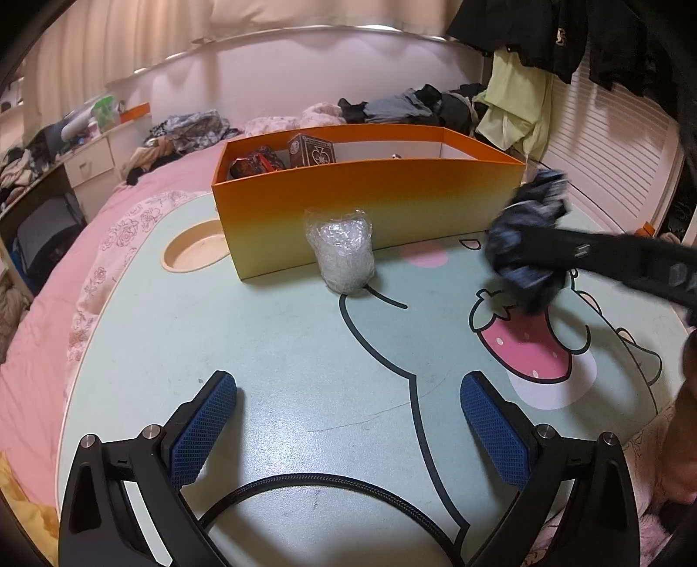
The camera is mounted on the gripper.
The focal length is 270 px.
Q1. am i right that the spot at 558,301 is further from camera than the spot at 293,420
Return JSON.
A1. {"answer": true}

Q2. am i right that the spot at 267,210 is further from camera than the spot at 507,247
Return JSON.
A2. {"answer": true}

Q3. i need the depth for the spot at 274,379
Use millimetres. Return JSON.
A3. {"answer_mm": 117}

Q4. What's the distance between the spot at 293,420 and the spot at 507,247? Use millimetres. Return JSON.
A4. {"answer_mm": 128}

